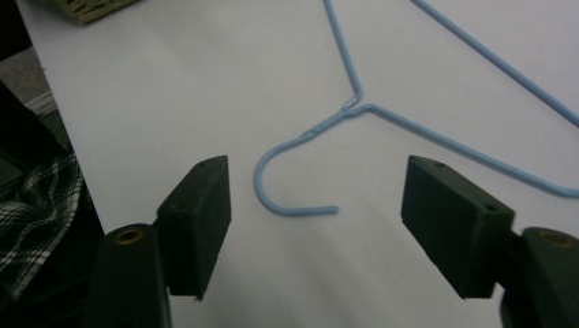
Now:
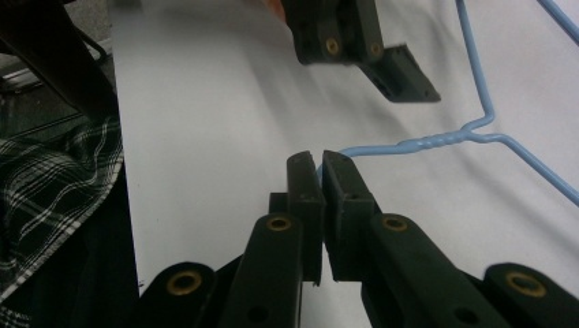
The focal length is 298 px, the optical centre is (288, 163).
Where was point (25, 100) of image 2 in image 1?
out of view
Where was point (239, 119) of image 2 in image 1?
[181, 122]
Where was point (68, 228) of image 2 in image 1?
[39, 259]
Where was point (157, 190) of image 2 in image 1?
[120, 196]
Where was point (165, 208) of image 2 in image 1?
[131, 209]
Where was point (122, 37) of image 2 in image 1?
[57, 77]
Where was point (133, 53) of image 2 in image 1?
[71, 89]
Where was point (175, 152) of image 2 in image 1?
[129, 161]
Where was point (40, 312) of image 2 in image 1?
out of view
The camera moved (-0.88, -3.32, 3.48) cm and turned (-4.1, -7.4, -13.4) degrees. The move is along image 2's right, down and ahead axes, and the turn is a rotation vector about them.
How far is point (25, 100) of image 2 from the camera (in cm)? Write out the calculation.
In image 1: out of view, so can't triangulate
Estimated depth ≈ 112.4 cm
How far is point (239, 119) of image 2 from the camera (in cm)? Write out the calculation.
In image 1: (181, 122)
Lens distortion: small
With the camera's turn undone = (181, 122) rotated by (4.1, 7.4, 13.4) degrees = (236, 83)
Parallax in y = 83 − 119 = -36 px
Pixels from centre = 83 − 163 = -80 px
Depth = (focal length × move down − pixels from centre × move ahead) / parallax = (298 × (-3.32) − (-80) × 3.48) / (-36) = (-989.36 − (-278.4)) / (-36) = -710.96 / (-36) = 19.7 cm
